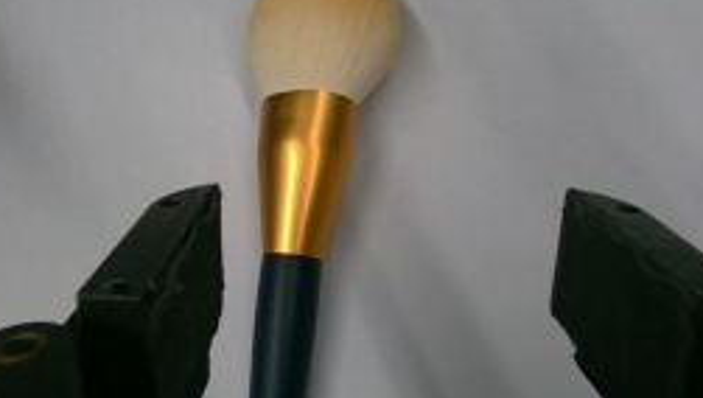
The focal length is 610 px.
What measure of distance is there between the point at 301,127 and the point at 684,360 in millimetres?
118

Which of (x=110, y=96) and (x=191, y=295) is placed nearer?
(x=191, y=295)

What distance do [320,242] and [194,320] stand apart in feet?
0.281

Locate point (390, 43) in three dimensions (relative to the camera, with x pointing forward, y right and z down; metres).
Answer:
(0.177, 0.011, -0.045)

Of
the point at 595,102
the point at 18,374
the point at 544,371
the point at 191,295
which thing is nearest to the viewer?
the point at 18,374

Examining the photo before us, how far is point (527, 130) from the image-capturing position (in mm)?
191

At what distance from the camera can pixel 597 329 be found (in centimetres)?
8.9

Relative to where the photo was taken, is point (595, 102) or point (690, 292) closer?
point (690, 292)

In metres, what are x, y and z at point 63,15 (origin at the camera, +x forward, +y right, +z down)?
(0.211, -0.103, -0.065)

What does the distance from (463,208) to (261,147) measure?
6.3 centimetres

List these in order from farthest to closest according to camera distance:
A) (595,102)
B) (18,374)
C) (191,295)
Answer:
(595,102)
(191,295)
(18,374)

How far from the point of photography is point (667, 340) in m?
0.073

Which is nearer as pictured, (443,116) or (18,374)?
(18,374)

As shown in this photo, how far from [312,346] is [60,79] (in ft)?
0.414

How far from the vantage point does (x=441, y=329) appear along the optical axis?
0.571 ft

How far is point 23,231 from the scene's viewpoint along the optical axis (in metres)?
0.188

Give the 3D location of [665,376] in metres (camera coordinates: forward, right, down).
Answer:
(0.074, 0.037, 0.021)

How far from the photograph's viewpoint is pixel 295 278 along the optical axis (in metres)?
0.162

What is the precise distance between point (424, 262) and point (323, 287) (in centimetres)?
3.0

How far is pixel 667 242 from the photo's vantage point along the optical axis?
82 mm

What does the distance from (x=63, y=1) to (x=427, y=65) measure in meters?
0.132

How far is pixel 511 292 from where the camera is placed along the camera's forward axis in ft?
0.578

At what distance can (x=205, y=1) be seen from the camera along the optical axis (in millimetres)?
210
